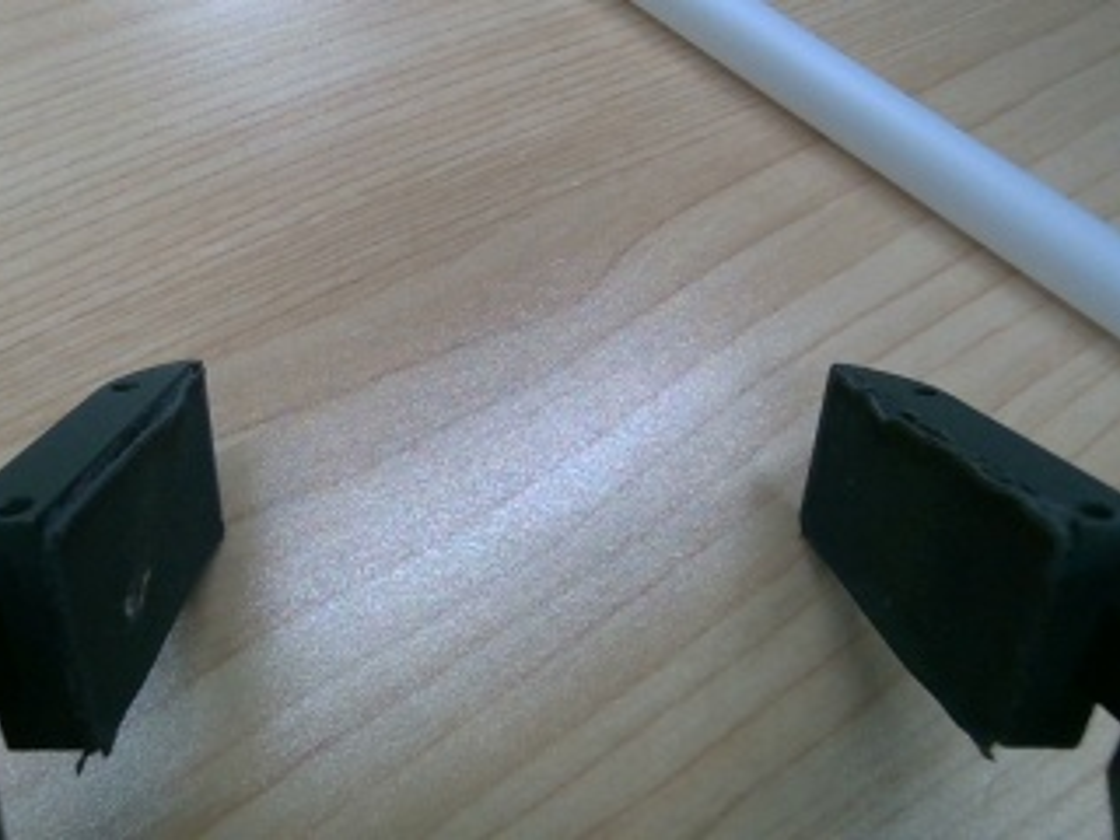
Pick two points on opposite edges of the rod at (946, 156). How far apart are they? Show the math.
Physical size ≈ 1.2 cm
Endpoints: (917, 199), (962, 133)
Apparent size = √((962 − 917)² + (199 − 133)²) = 80 px
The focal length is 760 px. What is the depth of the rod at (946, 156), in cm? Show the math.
Distance = focal length × physical size / apparent size = 760 × 1.2 / 80 = 11.4 cm
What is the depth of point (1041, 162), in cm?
13.1
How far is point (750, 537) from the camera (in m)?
0.10
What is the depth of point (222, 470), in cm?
10.5
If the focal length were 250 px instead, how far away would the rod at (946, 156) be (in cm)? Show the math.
Distance = focal length × physical size / apparent size = 250 × 1.2 / 80 = 3.8 cm
